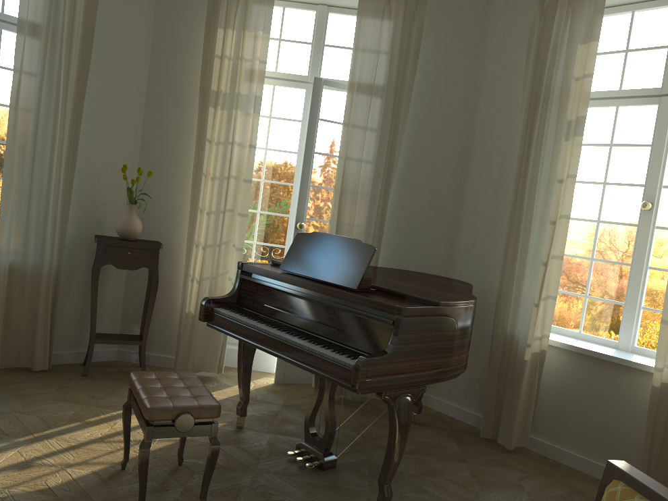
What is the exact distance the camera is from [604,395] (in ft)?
13.6

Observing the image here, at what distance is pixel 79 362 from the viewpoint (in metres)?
5.13

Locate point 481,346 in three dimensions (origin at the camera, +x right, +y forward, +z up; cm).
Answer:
(120, 488, -78)

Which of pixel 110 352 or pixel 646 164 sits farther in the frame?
pixel 110 352

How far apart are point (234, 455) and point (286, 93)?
323cm

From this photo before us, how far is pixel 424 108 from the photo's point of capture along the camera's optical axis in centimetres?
510

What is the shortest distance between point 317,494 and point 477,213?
8.77 ft

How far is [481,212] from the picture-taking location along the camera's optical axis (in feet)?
16.3

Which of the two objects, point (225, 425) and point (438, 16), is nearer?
point (225, 425)

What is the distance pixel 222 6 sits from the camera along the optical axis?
16.3ft

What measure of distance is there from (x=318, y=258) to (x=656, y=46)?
115 inches

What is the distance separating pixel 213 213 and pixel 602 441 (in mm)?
3428

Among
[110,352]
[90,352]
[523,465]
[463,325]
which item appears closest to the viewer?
[463,325]

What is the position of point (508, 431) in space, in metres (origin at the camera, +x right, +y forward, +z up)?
(1.28, 4.38, -1.32)

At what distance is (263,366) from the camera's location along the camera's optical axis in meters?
5.61

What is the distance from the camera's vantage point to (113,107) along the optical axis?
504 cm

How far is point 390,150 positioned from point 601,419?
8.36 ft

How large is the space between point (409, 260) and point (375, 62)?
5.52 feet

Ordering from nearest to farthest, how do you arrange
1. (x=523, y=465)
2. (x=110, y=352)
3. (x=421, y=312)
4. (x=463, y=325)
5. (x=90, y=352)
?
(x=421, y=312) < (x=463, y=325) < (x=523, y=465) < (x=90, y=352) < (x=110, y=352)

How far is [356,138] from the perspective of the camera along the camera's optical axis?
4950mm

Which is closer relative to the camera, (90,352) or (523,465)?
(523,465)

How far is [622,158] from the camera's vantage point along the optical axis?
14.6 ft

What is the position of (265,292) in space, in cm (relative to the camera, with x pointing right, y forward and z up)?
(-44, 382, -27)
